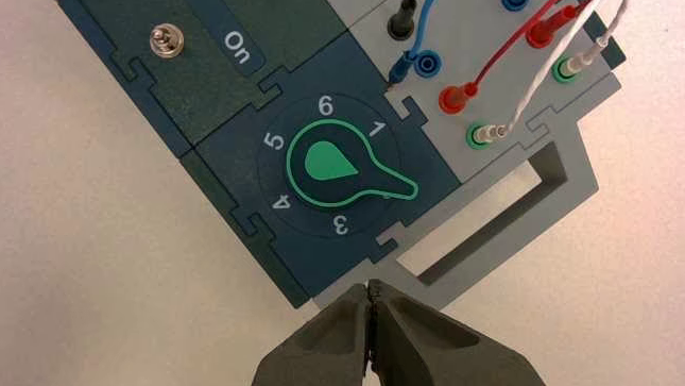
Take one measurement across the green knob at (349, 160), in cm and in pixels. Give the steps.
True size ≈ 3.7 cm
Endpoints: (345, 122), (354, 200)
Apparent size = √((354 − 345)² + (200 − 122)²) = 79 px
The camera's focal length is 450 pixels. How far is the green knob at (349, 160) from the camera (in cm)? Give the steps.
Depth = focal length × true size / apparent size = 450 × 3.7 / 79 = 21.1 cm
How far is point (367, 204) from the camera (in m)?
0.235
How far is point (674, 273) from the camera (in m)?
0.319
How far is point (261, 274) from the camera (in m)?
0.322
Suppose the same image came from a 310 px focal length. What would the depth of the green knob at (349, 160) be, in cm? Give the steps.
Depth = focal length × true size / apparent size = 310 × 3.7 / 79 = 14.5 cm
